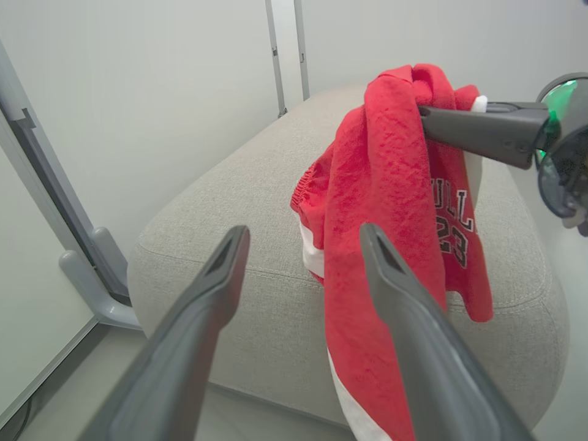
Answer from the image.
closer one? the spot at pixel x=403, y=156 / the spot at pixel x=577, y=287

the spot at pixel x=403, y=156

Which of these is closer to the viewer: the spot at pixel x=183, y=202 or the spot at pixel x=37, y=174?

the spot at pixel x=183, y=202

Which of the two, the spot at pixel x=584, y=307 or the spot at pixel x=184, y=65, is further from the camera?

the spot at pixel x=184, y=65

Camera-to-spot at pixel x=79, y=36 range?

0.569 m

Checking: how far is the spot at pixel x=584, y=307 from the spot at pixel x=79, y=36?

1.163 m

